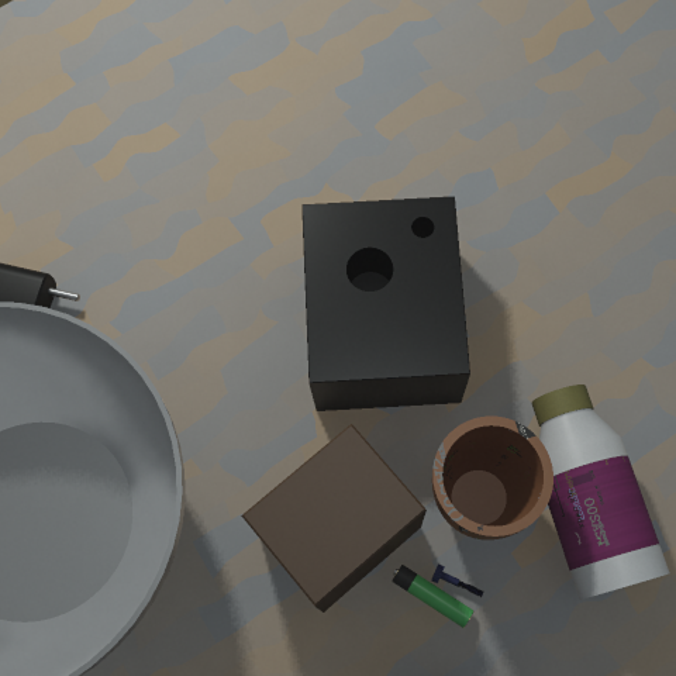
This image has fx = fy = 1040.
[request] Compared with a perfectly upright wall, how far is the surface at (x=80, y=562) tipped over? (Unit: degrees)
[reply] roughly 90°
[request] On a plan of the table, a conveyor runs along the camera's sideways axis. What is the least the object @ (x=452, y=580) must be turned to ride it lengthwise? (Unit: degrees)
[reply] roughly 25°
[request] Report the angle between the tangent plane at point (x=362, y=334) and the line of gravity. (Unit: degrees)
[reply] roughly 90°
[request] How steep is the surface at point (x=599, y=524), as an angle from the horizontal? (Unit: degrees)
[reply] roughly 18°
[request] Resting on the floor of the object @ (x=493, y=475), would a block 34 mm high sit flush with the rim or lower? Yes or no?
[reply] yes
